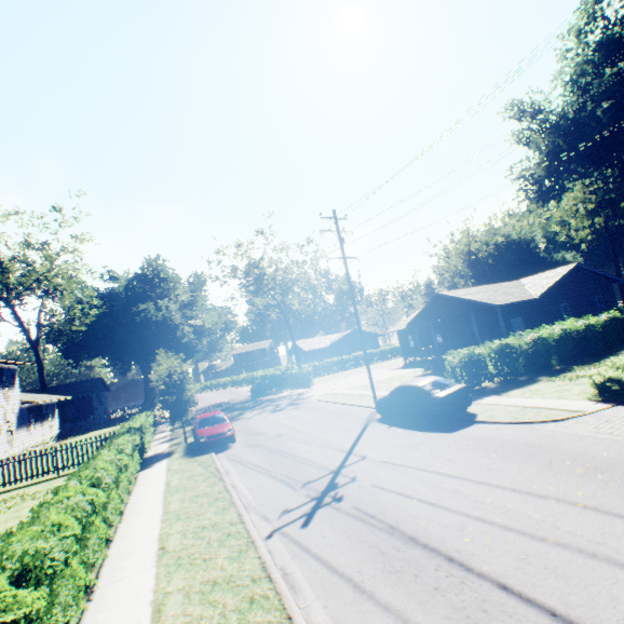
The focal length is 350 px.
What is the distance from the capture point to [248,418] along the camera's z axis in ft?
86.0

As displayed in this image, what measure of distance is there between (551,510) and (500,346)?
564 inches

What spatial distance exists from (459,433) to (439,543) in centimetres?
654

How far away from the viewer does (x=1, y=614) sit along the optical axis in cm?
409

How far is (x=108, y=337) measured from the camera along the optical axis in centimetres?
5627

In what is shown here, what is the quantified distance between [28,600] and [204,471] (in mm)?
9629

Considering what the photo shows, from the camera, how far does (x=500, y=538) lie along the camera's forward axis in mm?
5925

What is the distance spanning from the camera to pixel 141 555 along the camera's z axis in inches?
318

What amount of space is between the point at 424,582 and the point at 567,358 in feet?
71.1

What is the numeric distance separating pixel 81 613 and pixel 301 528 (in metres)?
4.19

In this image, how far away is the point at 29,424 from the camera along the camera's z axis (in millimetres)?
32697

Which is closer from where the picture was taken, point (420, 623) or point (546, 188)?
point (420, 623)

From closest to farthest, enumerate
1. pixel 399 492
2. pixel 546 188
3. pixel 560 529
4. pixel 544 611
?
pixel 544 611, pixel 560 529, pixel 399 492, pixel 546 188

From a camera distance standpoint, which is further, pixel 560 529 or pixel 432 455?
pixel 432 455

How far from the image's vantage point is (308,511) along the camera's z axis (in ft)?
28.4

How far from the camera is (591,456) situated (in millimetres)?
8116

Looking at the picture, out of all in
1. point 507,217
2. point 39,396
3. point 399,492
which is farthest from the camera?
point 507,217

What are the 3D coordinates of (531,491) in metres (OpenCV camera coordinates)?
(4.64, 3.78, 7.15)

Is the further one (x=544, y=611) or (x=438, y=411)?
(x=438, y=411)

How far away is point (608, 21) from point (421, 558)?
167 ft

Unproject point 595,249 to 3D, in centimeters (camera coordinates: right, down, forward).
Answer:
(5159, -1126, 6081)

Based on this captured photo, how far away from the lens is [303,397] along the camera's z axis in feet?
102

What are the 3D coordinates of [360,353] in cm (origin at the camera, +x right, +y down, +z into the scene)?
(822, 703, 5814)
